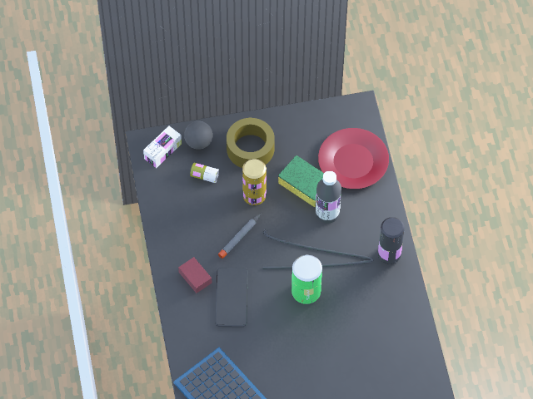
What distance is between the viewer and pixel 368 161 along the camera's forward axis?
4.650 metres

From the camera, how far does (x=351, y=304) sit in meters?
4.473

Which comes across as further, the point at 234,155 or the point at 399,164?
the point at 399,164

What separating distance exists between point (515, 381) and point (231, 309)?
123.3cm

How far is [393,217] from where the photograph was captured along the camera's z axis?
4.433m

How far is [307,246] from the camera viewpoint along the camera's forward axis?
4.538 meters

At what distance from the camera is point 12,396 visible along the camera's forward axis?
537.4 cm

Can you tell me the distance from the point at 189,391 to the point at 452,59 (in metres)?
1.913

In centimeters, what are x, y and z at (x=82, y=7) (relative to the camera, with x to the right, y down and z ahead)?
(-55.5, -58.1, 599.5)

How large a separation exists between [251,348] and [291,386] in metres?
0.127

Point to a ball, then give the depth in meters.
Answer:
(198,135), 4.617 meters

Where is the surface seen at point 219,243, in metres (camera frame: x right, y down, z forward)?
(-0.108, 0.100, 4.548)

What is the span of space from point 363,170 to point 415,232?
1016 mm

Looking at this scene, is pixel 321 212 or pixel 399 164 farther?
pixel 399 164

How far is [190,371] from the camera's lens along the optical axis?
437.7 centimetres

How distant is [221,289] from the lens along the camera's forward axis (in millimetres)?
4481

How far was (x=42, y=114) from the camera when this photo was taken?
427.0 cm

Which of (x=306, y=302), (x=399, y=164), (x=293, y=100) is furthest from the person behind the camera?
(x=399, y=164)
